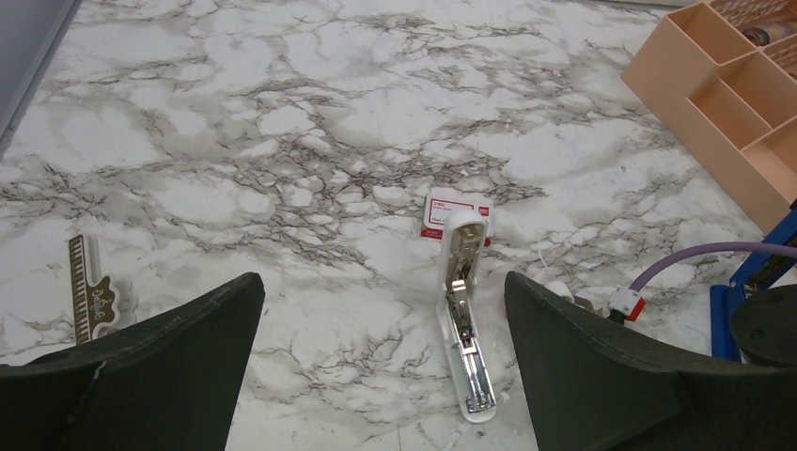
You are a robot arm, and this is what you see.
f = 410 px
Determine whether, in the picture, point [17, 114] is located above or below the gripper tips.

Point [17, 114] appears above the gripper tips in the picture.

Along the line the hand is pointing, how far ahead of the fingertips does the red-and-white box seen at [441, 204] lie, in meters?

Around 0.192 m forward.

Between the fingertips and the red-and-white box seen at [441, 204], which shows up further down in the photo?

The fingertips are further down in the photo.

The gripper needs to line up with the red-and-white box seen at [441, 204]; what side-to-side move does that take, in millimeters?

47 mm to the right, more or less.

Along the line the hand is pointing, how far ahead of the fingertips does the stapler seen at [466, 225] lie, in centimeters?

The stapler seen at [466, 225] is 10.5 cm ahead.

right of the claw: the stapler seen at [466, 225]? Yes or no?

Yes

